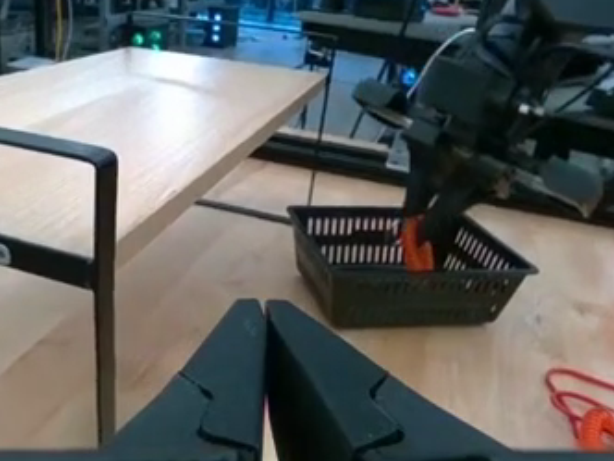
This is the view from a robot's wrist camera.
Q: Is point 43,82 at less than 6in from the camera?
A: no
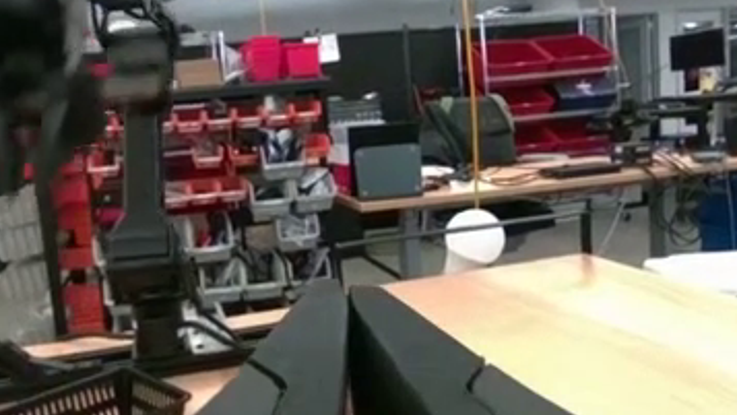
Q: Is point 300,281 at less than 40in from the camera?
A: no
